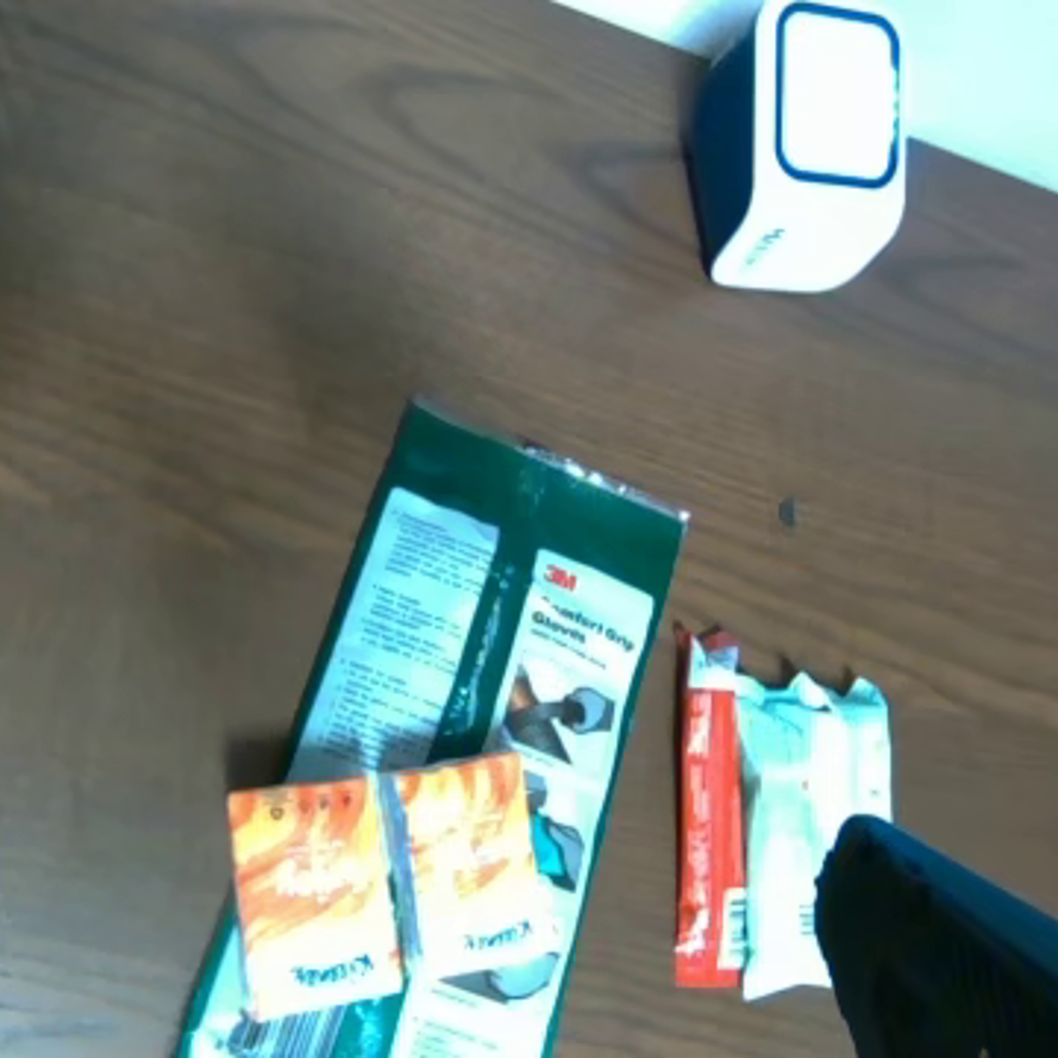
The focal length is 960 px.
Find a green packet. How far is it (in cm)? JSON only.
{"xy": [489, 636], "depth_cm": 40.6}
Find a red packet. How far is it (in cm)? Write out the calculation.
Position in the image: (712, 912)
Opposite edges: (711, 636), (711, 985)
Apparent size = 985 - 636 = 349 px
Actual size ≈ 14.6 cm
Depth = focal length * actual size / apparent size = 960 * 14.6 / 349 = 40.2 cm
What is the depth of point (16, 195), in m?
0.416
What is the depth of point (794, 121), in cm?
45.2
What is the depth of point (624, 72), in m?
0.530
